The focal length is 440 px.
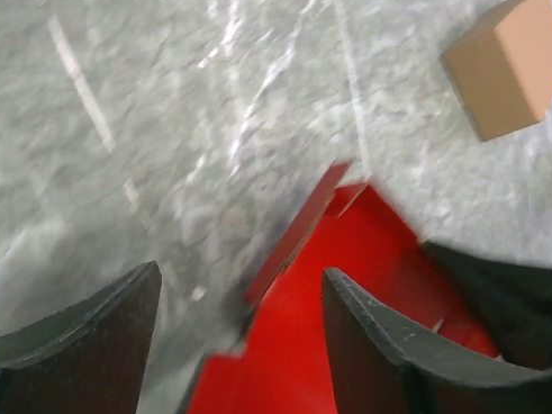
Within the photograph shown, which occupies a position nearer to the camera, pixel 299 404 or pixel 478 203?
pixel 299 404

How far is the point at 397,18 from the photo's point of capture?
14.90 inches

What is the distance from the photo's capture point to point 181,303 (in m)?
0.199

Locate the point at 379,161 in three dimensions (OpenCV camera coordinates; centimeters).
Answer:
(7.3, -3.2, 31.9)

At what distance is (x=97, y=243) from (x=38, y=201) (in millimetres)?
28

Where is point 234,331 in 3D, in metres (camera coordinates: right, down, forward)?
(-0.021, 0.061, 0.214)

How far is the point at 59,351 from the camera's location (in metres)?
0.074

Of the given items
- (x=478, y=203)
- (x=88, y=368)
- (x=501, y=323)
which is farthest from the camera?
(x=478, y=203)

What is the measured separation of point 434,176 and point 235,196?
7.91 inches

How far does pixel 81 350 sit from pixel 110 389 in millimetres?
22

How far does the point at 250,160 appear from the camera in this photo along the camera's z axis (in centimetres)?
24.3

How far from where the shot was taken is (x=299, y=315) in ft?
0.781

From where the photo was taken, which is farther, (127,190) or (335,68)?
(335,68)

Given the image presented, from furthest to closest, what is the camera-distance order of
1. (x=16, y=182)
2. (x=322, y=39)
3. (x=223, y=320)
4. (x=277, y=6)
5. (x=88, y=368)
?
1. (x=322, y=39)
2. (x=277, y=6)
3. (x=223, y=320)
4. (x=16, y=182)
5. (x=88, y=368)

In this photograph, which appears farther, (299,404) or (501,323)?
(299,404)

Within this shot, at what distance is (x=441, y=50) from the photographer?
0.418 meters

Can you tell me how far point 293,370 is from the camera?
22.7cm

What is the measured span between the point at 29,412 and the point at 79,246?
0.121 metres

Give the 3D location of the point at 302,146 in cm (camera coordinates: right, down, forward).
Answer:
(1.6, -3.7, 27.2)

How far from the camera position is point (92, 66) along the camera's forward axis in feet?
0.642

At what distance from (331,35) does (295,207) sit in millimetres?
136

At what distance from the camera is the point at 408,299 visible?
10.10 inches

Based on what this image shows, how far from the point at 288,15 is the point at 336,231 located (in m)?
0.145
